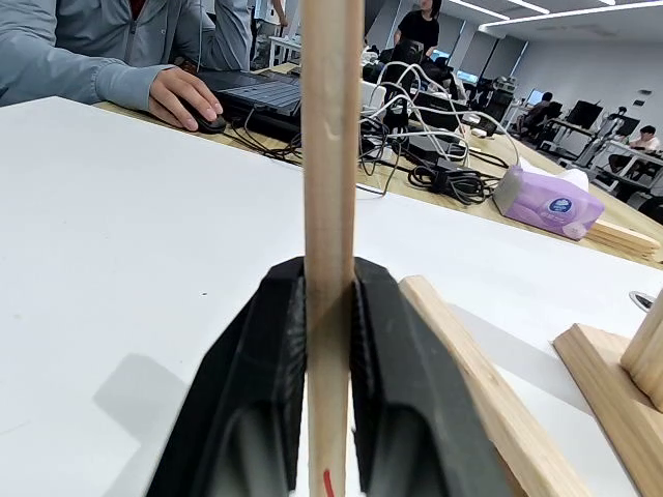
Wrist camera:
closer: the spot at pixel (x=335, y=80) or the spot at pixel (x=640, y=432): spot at pixel (x=335, y=80)
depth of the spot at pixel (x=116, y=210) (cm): 25
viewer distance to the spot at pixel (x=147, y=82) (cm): 43
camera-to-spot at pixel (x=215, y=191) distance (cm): 32
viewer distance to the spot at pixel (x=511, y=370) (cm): 22
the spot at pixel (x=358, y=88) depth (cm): 7
